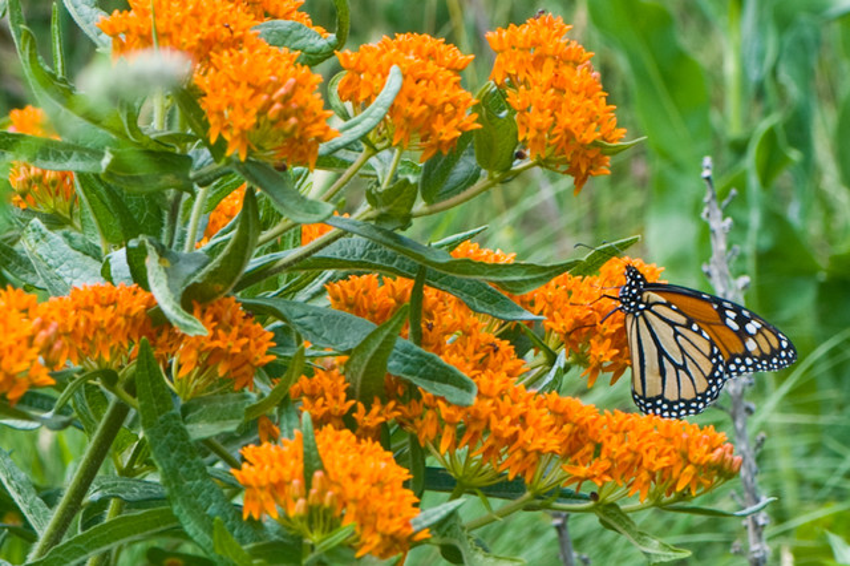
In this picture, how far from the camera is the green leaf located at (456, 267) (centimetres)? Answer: 46.3 cm
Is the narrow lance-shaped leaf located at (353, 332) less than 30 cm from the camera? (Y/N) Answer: N
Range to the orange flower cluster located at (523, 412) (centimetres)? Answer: 47.6 cm
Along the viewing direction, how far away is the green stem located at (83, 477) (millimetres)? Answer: 469 mm
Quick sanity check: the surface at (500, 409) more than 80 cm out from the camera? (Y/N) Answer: N
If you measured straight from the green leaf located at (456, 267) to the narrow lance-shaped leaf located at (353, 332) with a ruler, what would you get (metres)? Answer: 0.037 m
